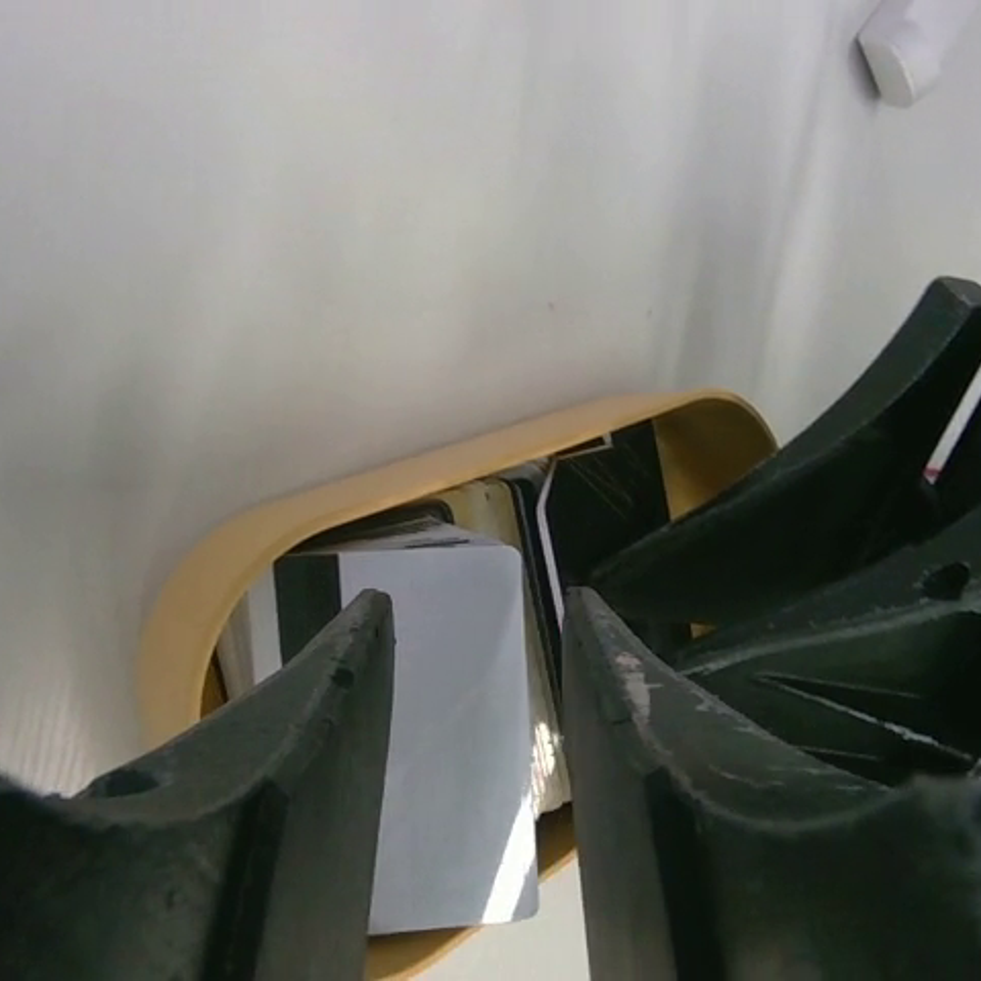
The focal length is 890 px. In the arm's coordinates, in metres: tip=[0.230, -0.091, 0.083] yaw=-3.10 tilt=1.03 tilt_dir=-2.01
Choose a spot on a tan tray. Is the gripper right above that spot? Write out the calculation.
Tan tray: at (716, 440)
Spot straight below the gripper: (275, 567)
Error right in the image ≈ 0.139 m
Error up in the image ≈ 0.032 m
Image right, in the arm's axes = (cos(yaw), sin(yaw)) = (cos(-3.10), sin(-3.10)) = (-0.999, -0.042)
Image up, in the arm's axes = (-sin(yaw), cos(yaw)) = (0.042, -0.999)
Move = error right × image right + error up × image up = 0.139 × (-0.999, -0.042) + 0.032 × (0.042, -0.999) = (-0.138, -0.038) m
Target = tip + move = (0.230, -0.091) + (-0.138, -0.038) = (0.092, -0.129) m
Distance to move = √((-0.138)² + (-0.038)²) = 0.143 m
Lined up (within 0.02 m)? 0.143 ≥ 0.02, so no
